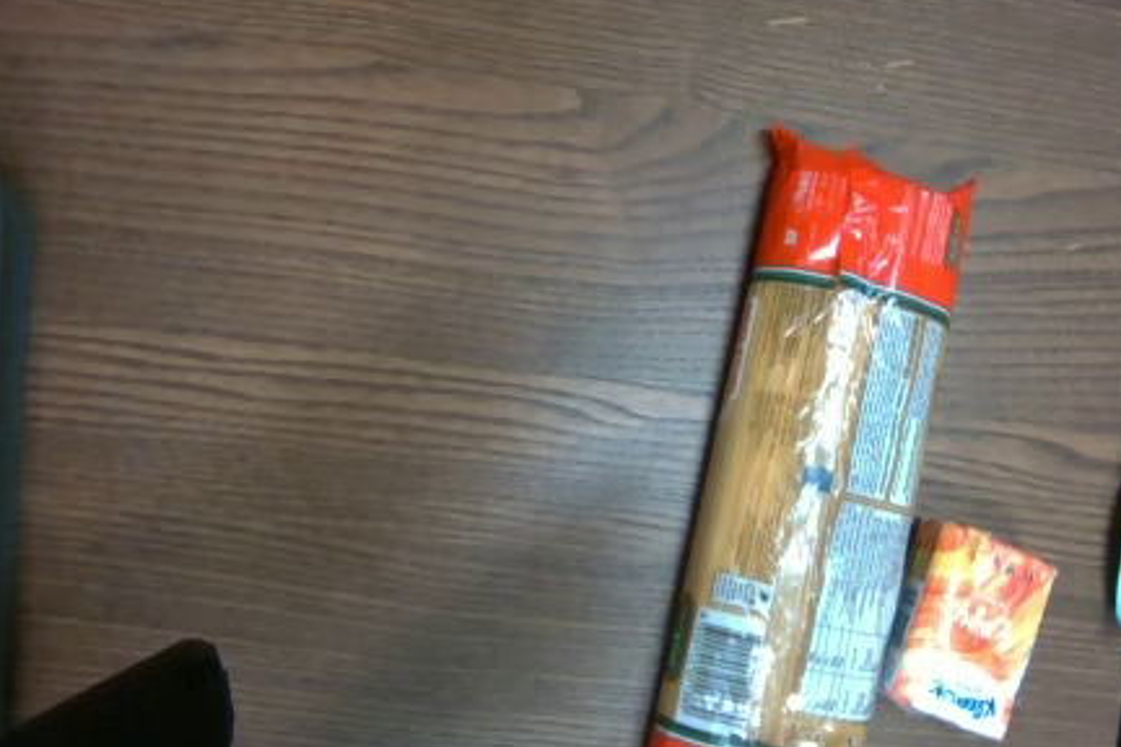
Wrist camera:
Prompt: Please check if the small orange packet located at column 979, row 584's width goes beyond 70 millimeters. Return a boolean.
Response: False

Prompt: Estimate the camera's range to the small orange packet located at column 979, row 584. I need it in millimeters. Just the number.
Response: 333

